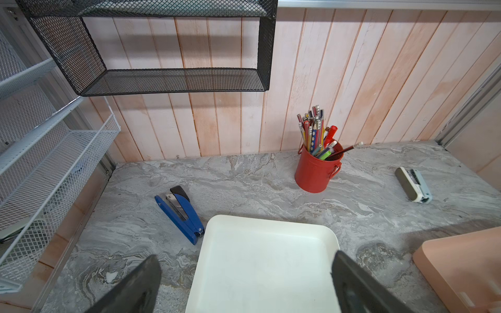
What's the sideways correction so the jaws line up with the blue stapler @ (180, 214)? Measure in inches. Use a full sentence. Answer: Lining my fingers up with the blue stapler @ (180, 214) takes a sideways move of 5.9 in to the left.
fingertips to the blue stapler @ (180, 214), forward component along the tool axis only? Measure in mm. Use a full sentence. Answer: The forward offset of the blue stapler @ (180, 214) from the gripper's fingertips along the approach axis is 244 mm.
